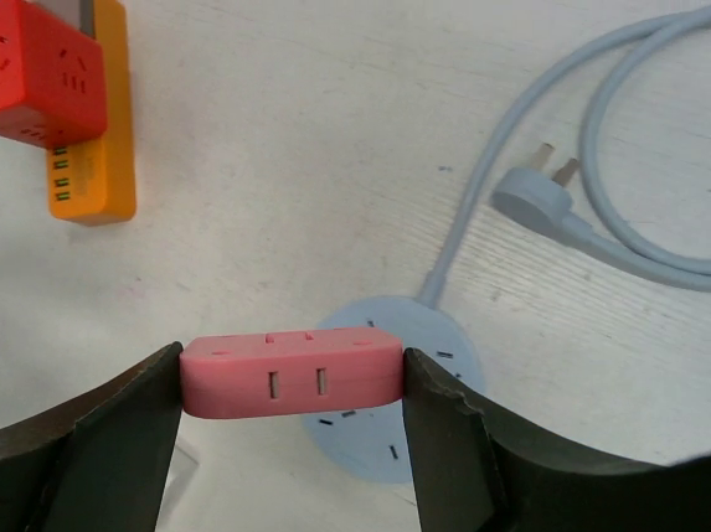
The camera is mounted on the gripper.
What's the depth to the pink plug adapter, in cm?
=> 13.0
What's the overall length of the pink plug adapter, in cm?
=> 6.0
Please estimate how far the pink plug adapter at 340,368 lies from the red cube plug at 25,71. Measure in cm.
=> 24.8
